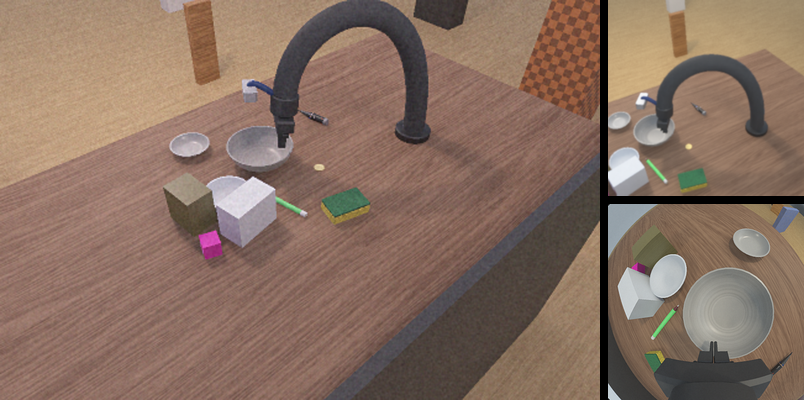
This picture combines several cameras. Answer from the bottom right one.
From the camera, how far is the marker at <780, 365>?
13.2 centimetres.

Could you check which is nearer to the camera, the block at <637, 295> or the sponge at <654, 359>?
The block.

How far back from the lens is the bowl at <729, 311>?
17.5 centimetres.

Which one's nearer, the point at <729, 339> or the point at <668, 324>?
The point at <729, 339>.

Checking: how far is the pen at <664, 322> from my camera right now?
19.5 centimetres.

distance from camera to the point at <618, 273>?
27.8 centimetres.

